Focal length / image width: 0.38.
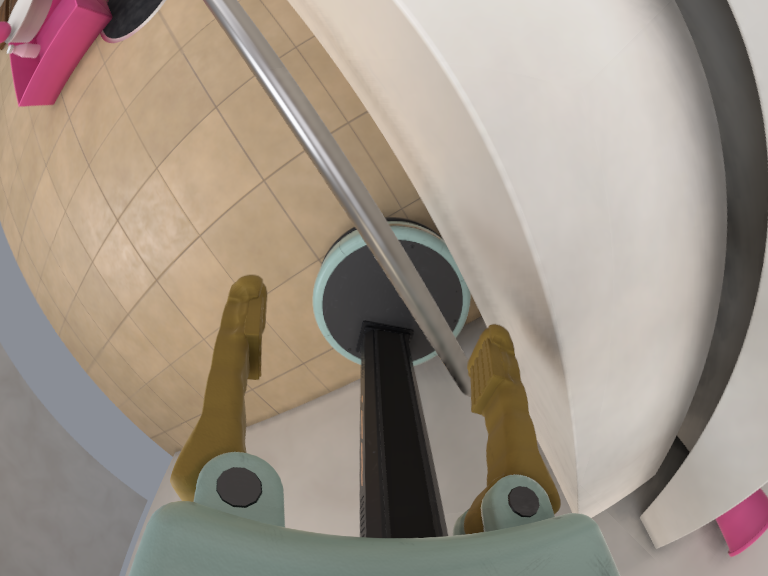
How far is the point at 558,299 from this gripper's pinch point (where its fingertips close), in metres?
0.081

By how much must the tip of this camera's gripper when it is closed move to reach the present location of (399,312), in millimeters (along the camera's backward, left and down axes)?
(-620, -45, 45)

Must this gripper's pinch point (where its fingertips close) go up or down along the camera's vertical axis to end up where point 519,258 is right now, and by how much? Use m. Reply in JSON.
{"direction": "up", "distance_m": 0.029}

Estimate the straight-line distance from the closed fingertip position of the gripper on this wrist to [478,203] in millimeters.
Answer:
72

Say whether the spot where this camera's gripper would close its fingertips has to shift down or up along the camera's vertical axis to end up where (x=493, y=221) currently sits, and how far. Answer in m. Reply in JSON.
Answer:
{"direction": "up", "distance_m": 0.045}

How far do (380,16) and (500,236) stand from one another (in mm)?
96

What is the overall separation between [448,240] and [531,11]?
0.255 m

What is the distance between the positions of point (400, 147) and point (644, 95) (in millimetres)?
198

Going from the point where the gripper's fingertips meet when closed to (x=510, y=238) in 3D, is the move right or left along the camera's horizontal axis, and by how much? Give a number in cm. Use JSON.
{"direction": "right", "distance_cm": 5.1}

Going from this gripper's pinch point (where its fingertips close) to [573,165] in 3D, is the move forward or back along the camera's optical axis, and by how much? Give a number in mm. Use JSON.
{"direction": "back", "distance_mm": 61}

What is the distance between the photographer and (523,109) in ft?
0.217

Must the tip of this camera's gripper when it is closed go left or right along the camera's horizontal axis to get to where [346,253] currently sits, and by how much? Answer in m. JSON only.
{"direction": "left", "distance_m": 0.085}

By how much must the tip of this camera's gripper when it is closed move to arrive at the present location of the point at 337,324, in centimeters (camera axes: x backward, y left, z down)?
(-62.6, 11.9, 7.8)

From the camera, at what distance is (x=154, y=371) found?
3.487 feet

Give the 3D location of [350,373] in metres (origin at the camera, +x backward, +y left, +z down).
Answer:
(-1.086, 0.129, 0.330)

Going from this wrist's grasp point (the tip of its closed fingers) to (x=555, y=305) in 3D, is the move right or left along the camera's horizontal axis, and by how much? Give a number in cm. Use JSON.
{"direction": "right", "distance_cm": 6.7}

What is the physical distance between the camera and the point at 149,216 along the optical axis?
2.563ft

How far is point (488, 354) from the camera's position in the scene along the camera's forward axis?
11.8cm

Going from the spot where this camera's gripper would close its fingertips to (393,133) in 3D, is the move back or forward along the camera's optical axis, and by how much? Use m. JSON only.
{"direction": "forward", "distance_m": 0.084}

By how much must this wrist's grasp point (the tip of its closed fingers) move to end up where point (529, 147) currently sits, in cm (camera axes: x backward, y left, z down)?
(6.3, -4.7, -5.9)
